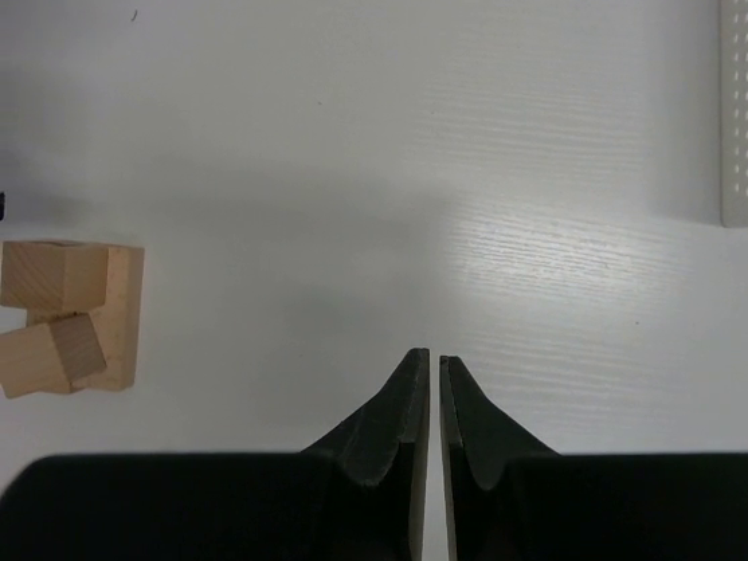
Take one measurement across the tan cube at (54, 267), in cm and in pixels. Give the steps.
Real size ~ 3.2 cm
Opposite edges: (54, 242), (54, 312)
Size in pixels = 312 - 242 = 70 px
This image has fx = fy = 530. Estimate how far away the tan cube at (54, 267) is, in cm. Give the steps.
Distance from the camera = focal length * real size / size in pixels = 530 * 3.2 / 70 = 24.2 cm
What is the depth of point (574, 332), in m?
0.286
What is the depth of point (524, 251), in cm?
28.1
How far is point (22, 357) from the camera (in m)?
0.237
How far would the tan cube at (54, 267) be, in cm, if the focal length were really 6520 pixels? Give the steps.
Distance from the camera = focal length * real size / size in pixels = 6520 * 3.2 / 70 = 298.1 cm
